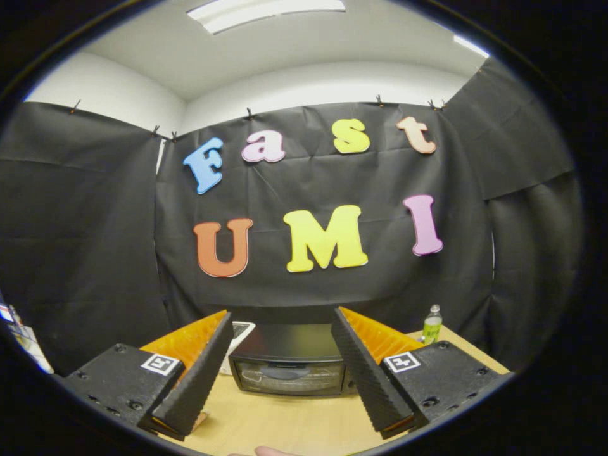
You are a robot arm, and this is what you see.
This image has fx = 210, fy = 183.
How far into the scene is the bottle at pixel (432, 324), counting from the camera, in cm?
approx. 47.9 cm

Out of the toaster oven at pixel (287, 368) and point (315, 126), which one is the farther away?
point (315, 126)

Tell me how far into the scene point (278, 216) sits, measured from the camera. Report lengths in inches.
approx. 38.0 in

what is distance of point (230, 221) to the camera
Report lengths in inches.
approx. 38.2 in

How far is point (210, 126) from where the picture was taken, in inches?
approx. 45.7 in

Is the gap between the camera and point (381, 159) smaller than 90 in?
yep

